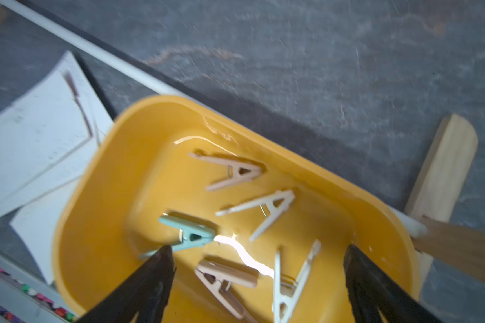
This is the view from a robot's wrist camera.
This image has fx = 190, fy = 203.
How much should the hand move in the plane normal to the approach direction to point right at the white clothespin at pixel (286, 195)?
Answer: The alignment correction needed for the white clothespin at pixel (286, 195) in the gripper's own frame is 2.8 centimetres right and 3.3 centimetres down.
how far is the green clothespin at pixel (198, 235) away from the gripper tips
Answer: Looks like 11.7 centimetres.
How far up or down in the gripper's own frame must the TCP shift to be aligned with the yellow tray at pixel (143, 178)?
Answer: The gripper's vertical error to the yellow tray at pixel (143, 178), expressed in its own frame, is 2.7 centimetres down.
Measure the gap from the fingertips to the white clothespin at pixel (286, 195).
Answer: About 9.5 centimetres from the white clothespin at pixel (286, 195).
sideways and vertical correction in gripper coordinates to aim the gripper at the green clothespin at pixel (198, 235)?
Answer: Aligning the claw with the green clothespin at pixel (198, 235) in the tool frame takes 6.1 centimetres left and 7.0 centimetres down.
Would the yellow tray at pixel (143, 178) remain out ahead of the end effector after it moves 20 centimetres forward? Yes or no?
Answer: no
